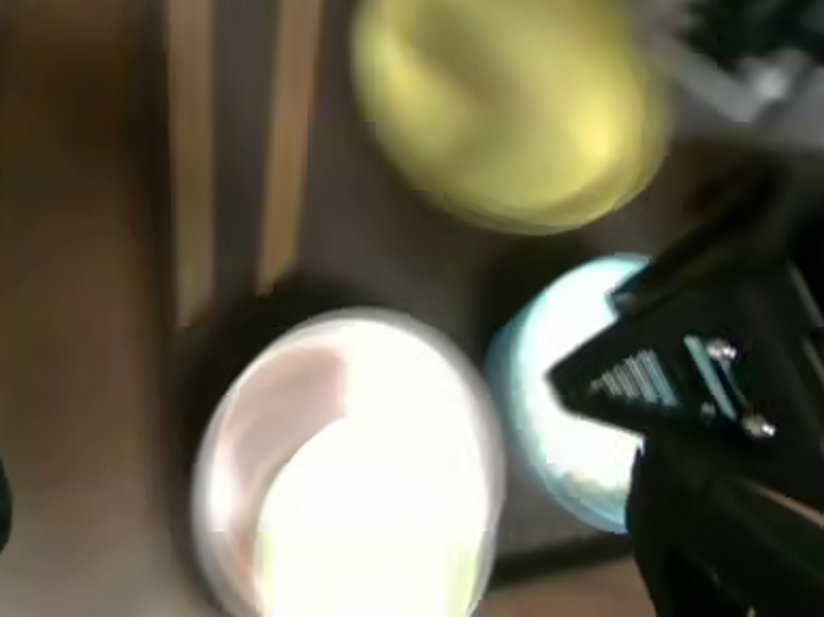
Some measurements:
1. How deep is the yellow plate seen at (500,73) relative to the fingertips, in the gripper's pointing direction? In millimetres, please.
327
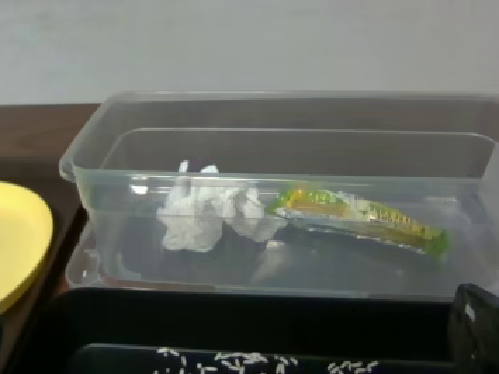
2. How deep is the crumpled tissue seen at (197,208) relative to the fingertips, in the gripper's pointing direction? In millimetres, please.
176
